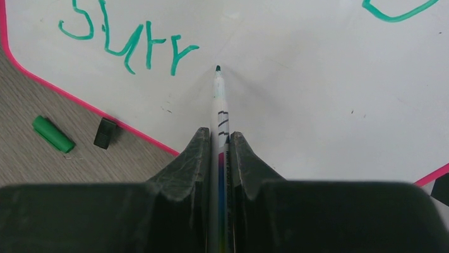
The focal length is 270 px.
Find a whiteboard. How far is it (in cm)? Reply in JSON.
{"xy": [346, 34], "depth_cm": 15.9}
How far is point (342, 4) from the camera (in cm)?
15.1
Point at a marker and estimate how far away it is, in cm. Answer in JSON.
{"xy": [219, 236], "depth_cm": 9.4}
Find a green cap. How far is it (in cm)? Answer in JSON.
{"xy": [50, 133], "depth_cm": 25.2}
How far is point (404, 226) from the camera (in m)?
0.031
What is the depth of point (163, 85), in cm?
20.9
